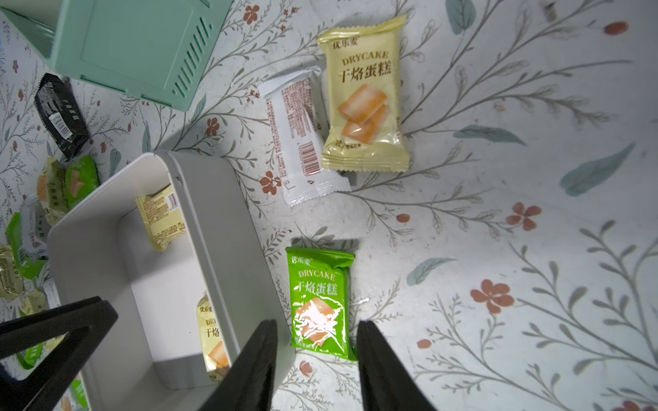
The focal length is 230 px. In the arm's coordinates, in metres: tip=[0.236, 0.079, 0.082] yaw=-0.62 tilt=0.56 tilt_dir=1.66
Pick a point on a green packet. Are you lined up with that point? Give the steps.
Green packet: pixel (318, 269)
Spot straight below the gripper: (360, 271)
Error right in the picture ≈ -0.027 m
Error up in the picture ≈ 0.002 m
Picture right, in the arm's axes = (cos(yaw), sin(yaw)) = (cos(-0.62), sin(-0.62)) = (0.814, -0.581)
Picture up, in the arm's axes = (-sin(yaw), cos(yaw)) = (0.581, 0.814)
Move = error right · picture right + error up · picture up = -0.027 · (0.814, -0.581) + 0.002 · (0.581, 0.814) = (-0.021, 0.017) m
Goal = tip + move = (0.236, 0.079) + (-0.021, 0.017) = (0.215, 0.096) m
Length of the move = √((-0.021)² + 0.017²) = 0.027 m
Lined up (within 0.02 m)? 0.027 ≥ 0.02, so no
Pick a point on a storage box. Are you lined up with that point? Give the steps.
Storage box: pixel (145, 370)
Spot straight below the gripper: (360, 271)
Error right in the picture ≈ -0.226 m
Error up in the picture ≈ -0.128 m
Picture right, in the arm's axes = (cos(yaw), sin(yaw)) = (cos(-0.62), sin(-0.62)) = (0.814, -0.581)
Picture up, in the arm's axes = (-sin(yaw), cos(yaw)) = (0.581, 0.814)
Move = error right · picture right + error up · picture up = -0.226 · (0.814, -0.581) + (-0.128) · (0.581, 0.814) = (-0.258, 0.027) m
Goal = tip + move = (0.236, 0.079) + (-0.258, 0.027) = (-0.022, 0.106) m
Length of the move = √((-0.258)² + 0.027²) = 0.259 m
Lined up (within 0.02 m)? 0.259 ≥ 0.02, so no
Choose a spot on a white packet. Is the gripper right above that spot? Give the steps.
White packet: pixel (291, 95)
Spot straight below the gripper: (360, 271)
Error right in the picture ≈ -0.046 m
Error up in the picture ≈ 0.117 m
Picture right, in the arm's axes = (cos(yaw), sin(yaw)) = (cos(-0.62), sin(-0.62)) = (0.814, -0.581)
Picture up, in the arm's axes = (-sin(yaw), cos(yaw)) = (0.581, 0.814)
Move = error right · picture right + error up · picture up = -0.046 · (0.814, -0.581) + 0.117 · (0.581, 0.814) = (0.031, 0.122) m
Goal = tip + move = (0.236, 0.079) + (0.031, 0.122) = (0.267, 0.201) m
Length of the move = √(0.031² + 0.122²) = 0.126 m
Lined up (within 0.02 m)? 0.126 ≥ 0.02, so no
